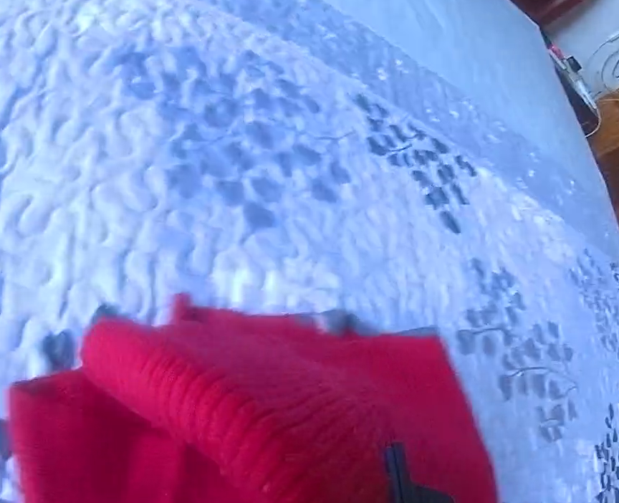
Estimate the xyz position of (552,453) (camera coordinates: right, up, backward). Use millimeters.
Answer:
(242, -194, -356)

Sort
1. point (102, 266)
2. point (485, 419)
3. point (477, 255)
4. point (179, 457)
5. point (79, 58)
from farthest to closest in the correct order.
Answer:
point (477, 255) → point (485, 419) → point (79, 58) → point (102, 266) → point (179, 457)

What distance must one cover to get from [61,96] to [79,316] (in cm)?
15.0

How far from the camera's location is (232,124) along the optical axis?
326mm

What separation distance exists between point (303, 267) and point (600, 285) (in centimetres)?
58.9

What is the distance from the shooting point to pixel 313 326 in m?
0.264

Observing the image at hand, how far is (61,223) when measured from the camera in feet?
0.692

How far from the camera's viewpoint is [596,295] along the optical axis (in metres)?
0.592

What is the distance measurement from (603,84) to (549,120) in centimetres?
150.5

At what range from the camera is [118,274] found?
0.714ft

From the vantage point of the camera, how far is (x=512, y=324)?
43.0 cm

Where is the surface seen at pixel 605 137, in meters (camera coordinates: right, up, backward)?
(1.503, 0.686, -1.884)

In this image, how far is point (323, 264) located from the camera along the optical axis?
314 mm

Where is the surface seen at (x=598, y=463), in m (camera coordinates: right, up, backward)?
(0.344, -0.238, -0.395)

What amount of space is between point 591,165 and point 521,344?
33.54 inches

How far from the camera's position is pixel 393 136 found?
46.4 cm

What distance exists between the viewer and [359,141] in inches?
16.54

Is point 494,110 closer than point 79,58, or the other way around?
point 79,58

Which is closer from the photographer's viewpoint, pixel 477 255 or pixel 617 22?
pixel 477 255

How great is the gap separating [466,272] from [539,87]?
2.799 ft

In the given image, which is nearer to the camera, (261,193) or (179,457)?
(179,457)

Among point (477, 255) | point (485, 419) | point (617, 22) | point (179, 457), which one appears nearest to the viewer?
point (179, 457)
